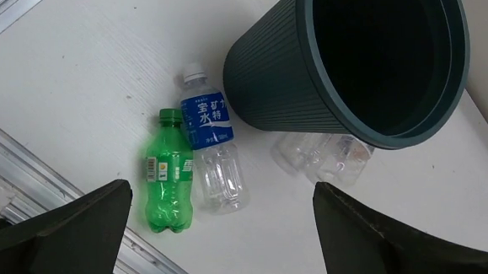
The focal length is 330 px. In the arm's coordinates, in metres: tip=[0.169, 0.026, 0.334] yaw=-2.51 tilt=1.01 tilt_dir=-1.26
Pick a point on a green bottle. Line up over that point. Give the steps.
Green bottle: pixel (169, 156)
Where the gripper would land: (118, 172)
Offset right in the picture: about 0.053 m
Offset up in the picture: about 0.021 m
Picture right, in the arm's axes = (cos(yaw), sin(yaw)) = (cos(-2.51), sin(-2.51)) = (-0.807, -0.590)
Picture up, in the arm's axes = (-sin(yaw), cos(yaw)) = (0.590, -0.807)
Move = offset right * picture right + offset up * picture up = 0.053 * (-0.807, -0.590) + 0.021 * (0.590, -0.807) = (-0.030, -0.048) m
New position = tip + move = (0.169, 0.026) + (-0.030, -0.048) = (0.139, -0.022) m
Length of the move = sqrt((-0.030)^2 + (-0.048)^2) = 0.057 m
Lined up before moving (within 0.02 m)? 0.057 >= 0.02, so no
